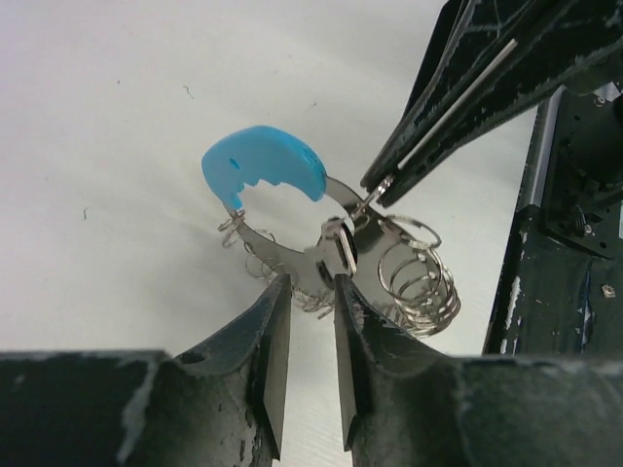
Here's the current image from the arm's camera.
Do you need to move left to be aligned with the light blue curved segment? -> Yes
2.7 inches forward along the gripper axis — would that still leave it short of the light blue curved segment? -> No
